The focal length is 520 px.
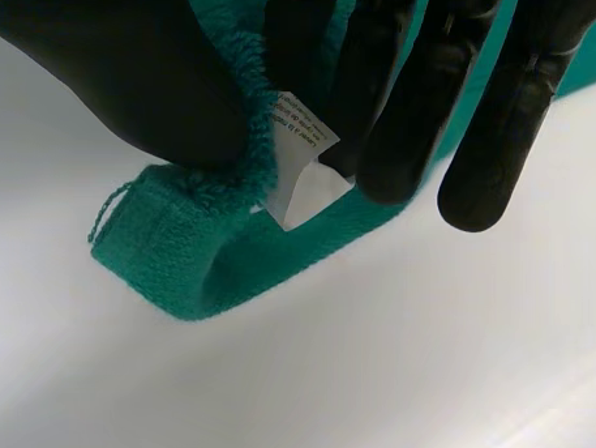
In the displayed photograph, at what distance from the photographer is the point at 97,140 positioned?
0.685ft

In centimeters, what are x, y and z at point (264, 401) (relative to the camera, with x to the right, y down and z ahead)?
(-1.7, 8.9, 25.8)

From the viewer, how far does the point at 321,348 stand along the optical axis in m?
0.266

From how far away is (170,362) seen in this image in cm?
23.8

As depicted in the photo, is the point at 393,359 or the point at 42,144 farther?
the point at 393,359

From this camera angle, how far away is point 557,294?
323mm

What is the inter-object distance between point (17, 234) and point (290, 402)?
0.491 feet

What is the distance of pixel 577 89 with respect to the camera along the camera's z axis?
0.300 metres

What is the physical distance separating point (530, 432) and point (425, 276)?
0.475ft

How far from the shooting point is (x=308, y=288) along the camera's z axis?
0.258 m

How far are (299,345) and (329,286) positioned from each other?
33mm

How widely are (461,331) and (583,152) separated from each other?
0.447ft

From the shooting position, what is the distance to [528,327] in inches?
12.57

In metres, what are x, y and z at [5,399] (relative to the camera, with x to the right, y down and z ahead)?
(-0.121, 0.073, 0.217)

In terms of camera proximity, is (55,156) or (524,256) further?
(524,256)

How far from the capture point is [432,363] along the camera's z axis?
0.295m

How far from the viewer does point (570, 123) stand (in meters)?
0.307

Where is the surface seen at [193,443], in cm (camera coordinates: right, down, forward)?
(-5.0, 10.5, 24.9)

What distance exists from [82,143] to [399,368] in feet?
0.652

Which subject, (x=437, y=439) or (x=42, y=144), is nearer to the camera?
(x=42, y=144)

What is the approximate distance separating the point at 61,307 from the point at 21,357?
2.6 cm
